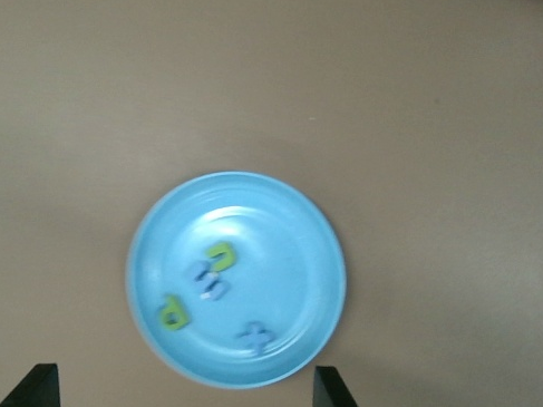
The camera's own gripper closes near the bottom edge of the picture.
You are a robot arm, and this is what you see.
The straight-line distance between the gripper tips and the glossy medium blue round plate at column 235, row 277 is 254 mm.
